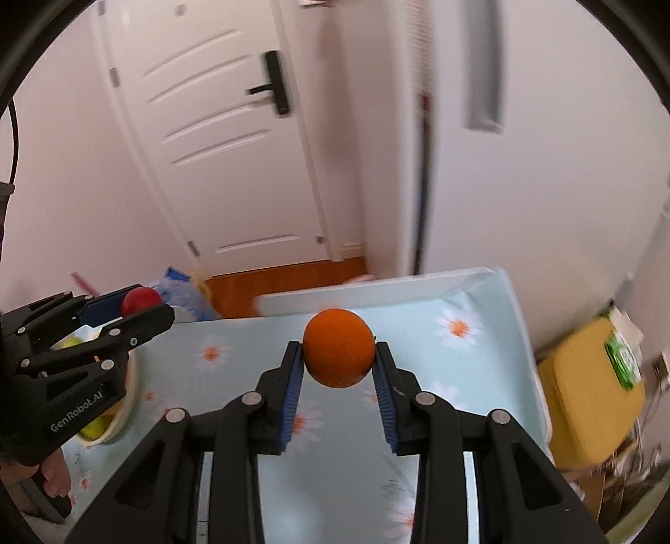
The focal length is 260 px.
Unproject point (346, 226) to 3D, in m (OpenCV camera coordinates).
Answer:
(0.056, -0.294, 1.263)

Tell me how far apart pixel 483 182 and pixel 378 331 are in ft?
0.704

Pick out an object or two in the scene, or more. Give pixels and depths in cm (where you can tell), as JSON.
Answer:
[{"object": "cream bowl", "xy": [127, 401]}, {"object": "green packet", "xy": [624, 356]}, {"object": "yellow stool", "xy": [594, 397]}, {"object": "apple", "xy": [140, 301], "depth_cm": 13.2}, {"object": "white door", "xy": [218, 138], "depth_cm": 86.4}, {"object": "table", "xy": [235, 339], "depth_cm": 28.7}]

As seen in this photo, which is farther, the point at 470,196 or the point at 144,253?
the point at 144,253

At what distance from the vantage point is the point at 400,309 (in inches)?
11.12

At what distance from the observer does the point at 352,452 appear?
0.194 metres

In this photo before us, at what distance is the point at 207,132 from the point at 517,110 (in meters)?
1.080

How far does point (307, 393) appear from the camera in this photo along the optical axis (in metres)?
0.237

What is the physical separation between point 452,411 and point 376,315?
0.212 meters

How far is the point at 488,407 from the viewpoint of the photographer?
193 millimetres

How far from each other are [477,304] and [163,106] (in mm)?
1242

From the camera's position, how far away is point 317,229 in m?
1.270

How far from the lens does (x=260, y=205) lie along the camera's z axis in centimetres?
113.9

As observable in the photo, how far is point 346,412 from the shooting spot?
0.722 feet

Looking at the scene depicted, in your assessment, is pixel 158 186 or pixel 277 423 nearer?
pixel 277 423

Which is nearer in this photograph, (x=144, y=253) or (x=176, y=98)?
(x=176, y=98)

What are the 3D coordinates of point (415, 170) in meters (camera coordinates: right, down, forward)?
(0.084, -0.121, 0.244)

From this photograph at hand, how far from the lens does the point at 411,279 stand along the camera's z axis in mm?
263
